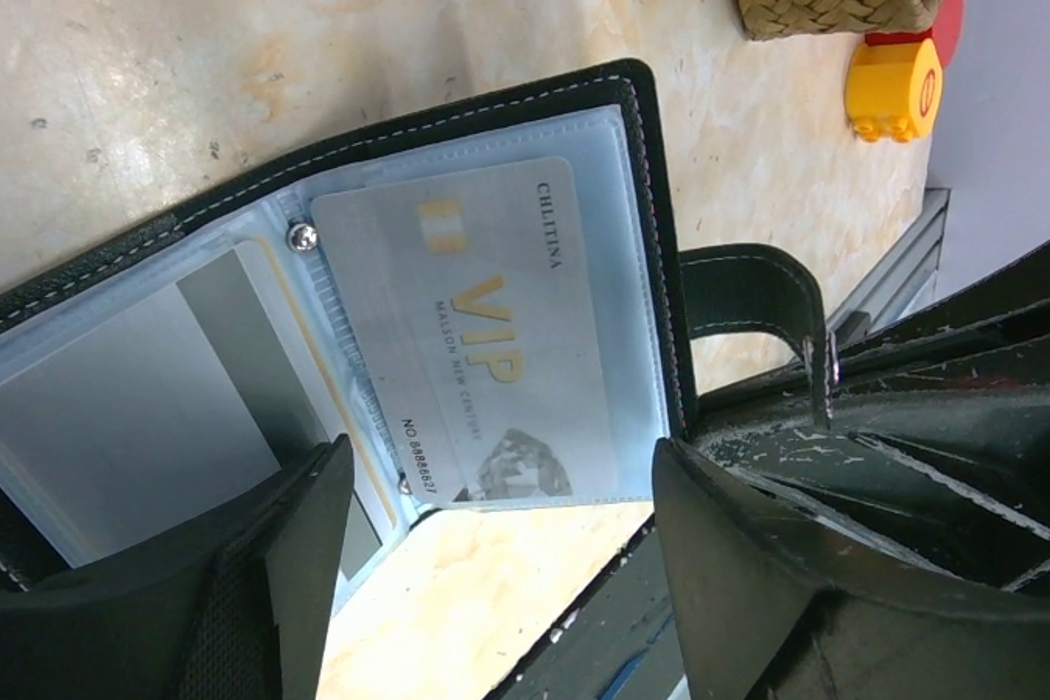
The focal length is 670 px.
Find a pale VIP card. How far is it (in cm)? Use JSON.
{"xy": [453, 248], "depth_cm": 13.6}
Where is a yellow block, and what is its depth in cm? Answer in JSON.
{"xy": [893, 81], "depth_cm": 33.9}
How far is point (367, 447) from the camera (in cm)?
16.2
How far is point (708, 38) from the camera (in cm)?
24.4
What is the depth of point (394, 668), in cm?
20.0
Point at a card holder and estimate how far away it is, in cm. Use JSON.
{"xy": [78, 414], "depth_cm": 11.2}
